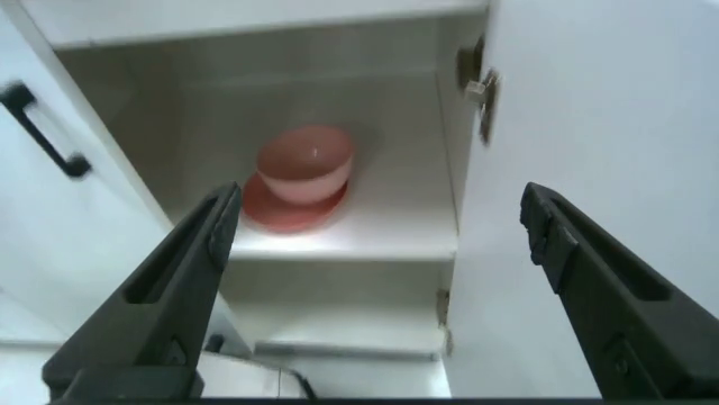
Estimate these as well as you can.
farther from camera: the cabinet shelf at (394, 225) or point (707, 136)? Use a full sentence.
Comparing the cabinet shelf at (394, 225) with point (707, 136), the object at greater depth is the cabinet shelf at (394, 225).
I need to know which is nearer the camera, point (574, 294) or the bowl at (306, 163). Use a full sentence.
Measured from the camera, the closer of point (574, 294) and the bowl at (306, 163) is point (574, 294).
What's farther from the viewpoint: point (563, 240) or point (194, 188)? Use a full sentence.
Of point (563, 240) and point (194, 188), the more remote from the camera is point (194, 188).
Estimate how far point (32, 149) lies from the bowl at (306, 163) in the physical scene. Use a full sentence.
The segment joining the bowl at (306, 163) and point (32, 149) has a length of 12.7 inches.
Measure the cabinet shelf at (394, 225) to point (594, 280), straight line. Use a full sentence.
Between the cabinet shelf at (394, 225) and point (594, 280), the distance is 16.3 inches.
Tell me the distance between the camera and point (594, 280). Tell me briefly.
From the lens, point (594, 280) is about 3.3 inches away.
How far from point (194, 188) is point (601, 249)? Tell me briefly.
The estimated distance from point (194, 188) to point (601, 249) is 23.7 inches.
